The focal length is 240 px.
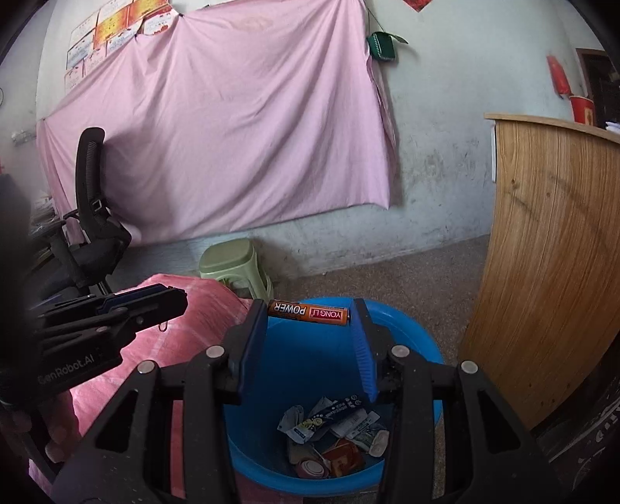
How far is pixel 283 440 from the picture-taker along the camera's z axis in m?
0.32

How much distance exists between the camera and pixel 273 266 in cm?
116.0

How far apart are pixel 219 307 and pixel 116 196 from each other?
1.02m

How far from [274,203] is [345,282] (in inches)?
19.07

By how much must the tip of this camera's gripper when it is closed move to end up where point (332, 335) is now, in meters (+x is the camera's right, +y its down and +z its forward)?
(0.037, 0.093, 0.201)

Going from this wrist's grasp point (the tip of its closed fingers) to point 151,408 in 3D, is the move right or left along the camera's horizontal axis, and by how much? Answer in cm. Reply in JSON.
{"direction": "left", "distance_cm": 4.5}

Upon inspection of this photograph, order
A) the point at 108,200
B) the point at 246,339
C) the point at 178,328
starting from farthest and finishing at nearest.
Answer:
the point at 108,200, the point at 178,328, the point at 246,339

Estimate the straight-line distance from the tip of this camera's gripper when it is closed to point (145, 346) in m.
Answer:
0.22

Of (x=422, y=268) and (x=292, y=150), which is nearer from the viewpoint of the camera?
(x=292, y=150)

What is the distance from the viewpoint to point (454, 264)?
1.04m

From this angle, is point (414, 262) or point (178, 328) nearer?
point (178, 328)

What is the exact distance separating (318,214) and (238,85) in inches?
26.58

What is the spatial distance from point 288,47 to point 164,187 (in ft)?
2.64

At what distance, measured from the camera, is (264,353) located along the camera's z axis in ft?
0.99

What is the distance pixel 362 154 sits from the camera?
36.70 inches

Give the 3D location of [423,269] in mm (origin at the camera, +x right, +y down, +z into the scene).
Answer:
(574, 110, 1065)

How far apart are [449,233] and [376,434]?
1169mm

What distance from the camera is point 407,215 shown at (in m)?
1.10

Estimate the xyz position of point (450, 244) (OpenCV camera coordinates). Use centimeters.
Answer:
(83.9, -1.4, 119.9)

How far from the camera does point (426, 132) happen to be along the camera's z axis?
0.93 m

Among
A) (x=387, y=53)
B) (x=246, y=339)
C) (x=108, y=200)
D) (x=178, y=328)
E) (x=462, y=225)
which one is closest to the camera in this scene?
(x=246, y=339)

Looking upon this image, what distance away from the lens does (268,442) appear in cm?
26.6

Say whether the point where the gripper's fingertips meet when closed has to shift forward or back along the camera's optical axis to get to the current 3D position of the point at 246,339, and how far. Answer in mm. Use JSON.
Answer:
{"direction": "back", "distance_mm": 48}

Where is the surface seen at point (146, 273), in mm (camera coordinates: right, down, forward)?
(-898, 148, 1113)

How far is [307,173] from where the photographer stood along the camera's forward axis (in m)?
0.94

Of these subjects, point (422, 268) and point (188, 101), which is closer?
point (188, 101)

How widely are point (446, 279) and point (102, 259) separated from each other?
1455 millimetres
